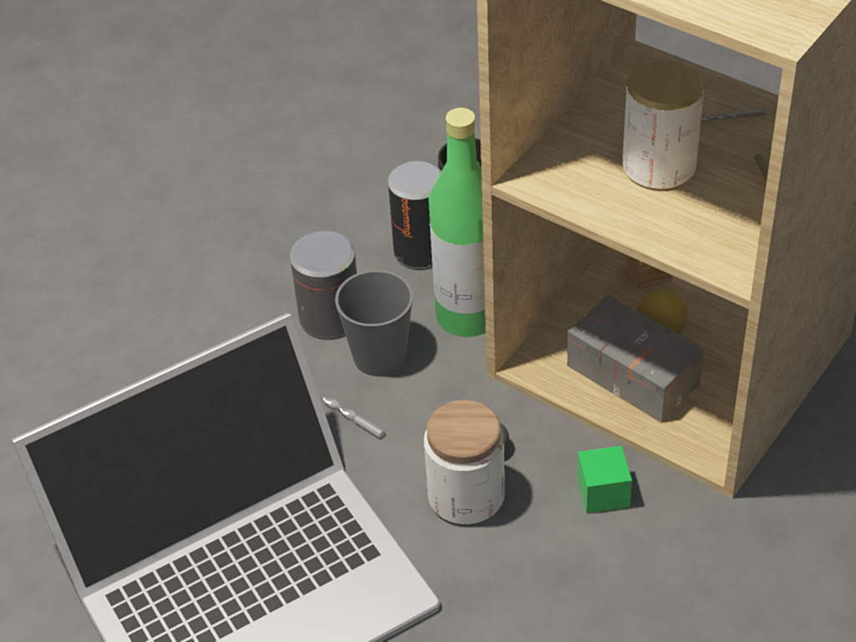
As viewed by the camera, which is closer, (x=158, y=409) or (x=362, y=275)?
(x=158, y=409)

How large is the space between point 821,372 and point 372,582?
56.8 cm

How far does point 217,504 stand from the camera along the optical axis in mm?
1763

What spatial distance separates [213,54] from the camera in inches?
92.25

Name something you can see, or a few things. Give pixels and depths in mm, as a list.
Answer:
- ball [664, 309]: 1887 mm

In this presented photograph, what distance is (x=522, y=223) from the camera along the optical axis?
1797 mm

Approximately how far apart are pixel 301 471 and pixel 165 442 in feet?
0.52

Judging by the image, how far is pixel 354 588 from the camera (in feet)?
5.63

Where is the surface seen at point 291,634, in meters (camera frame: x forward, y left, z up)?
(1.680, 0.136, -0.313)

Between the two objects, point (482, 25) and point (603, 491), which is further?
point (603, 491)

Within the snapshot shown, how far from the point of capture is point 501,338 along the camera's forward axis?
187.9cm

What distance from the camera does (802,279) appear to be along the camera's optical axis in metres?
1.66

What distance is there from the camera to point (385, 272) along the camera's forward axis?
189.9 cm

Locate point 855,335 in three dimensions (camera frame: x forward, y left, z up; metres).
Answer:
(1.936, -0.492, -0.017)

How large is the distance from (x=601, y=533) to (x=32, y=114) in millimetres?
1011

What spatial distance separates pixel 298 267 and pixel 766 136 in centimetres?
53.7

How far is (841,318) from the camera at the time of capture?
1.86 metres

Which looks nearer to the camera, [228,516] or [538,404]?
[228,516]
